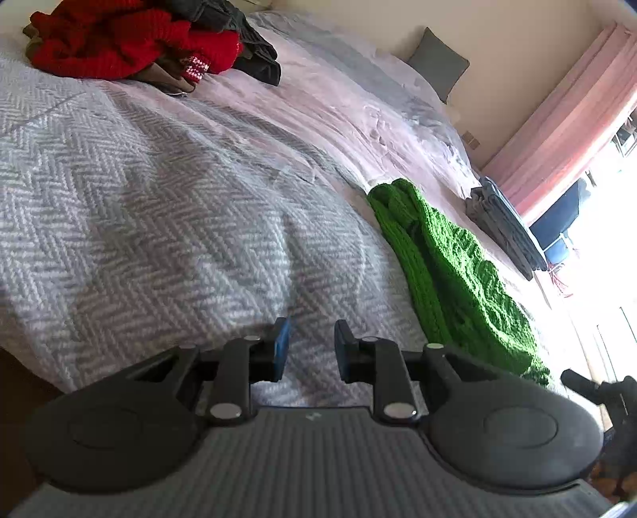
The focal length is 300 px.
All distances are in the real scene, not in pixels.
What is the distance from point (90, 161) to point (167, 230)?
0.090m

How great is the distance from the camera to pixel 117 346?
12.1 centimetres

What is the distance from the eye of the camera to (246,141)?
0.293 m

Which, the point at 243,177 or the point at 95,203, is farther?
the point at 243,177

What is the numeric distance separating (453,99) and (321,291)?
234.5cm

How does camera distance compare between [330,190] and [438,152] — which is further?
[438,152]

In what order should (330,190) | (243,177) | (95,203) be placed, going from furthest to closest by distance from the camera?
(330,190)
(243,177)
(95,203)

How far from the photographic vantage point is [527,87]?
1650 millimetres

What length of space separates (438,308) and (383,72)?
156.3 centimetres

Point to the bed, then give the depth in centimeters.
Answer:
[159,207], 17.2 centimeters

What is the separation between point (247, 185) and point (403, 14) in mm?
2233

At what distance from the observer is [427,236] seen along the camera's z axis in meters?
0.290

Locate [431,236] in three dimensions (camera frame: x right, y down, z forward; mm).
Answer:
(120, -19, 286)

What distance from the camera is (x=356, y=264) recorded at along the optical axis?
0.727ft

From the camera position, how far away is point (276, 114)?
1.347 ft

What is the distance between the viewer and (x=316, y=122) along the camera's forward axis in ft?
1.629

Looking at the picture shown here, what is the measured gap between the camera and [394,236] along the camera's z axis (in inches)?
11.97

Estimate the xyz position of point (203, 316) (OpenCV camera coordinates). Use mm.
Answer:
(-55, 31, 142)
